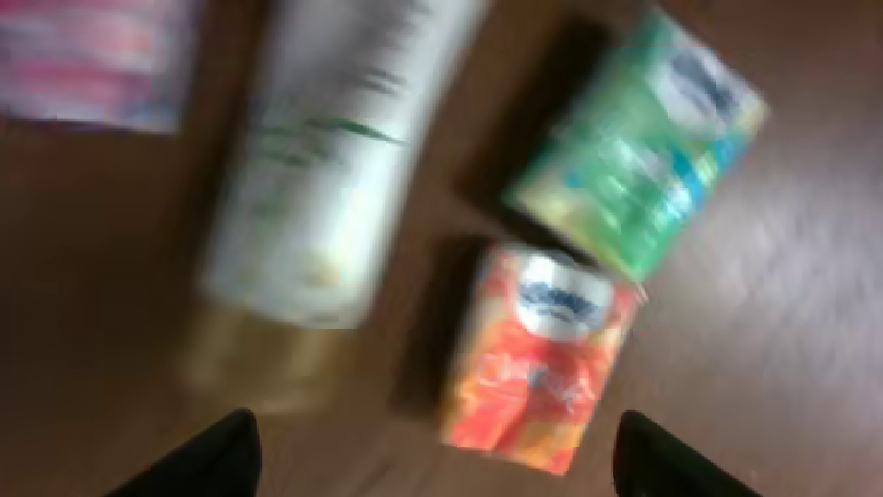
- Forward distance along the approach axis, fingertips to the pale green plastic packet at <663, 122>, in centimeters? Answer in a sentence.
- Depth-wise, along the approach, the pale green plastic packet at <663, 122> lies in front of the fingers by 7.1 cm.
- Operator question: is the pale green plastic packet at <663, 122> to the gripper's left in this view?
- No.
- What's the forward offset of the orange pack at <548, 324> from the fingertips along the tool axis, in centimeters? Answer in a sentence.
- The remaining forward travel before the fingers are even with the orange pack at <548, 324> is 6.8 cm.
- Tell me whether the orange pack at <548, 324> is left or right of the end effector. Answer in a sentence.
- Measured against the claw, the orange pack at <548, 324> lies right.
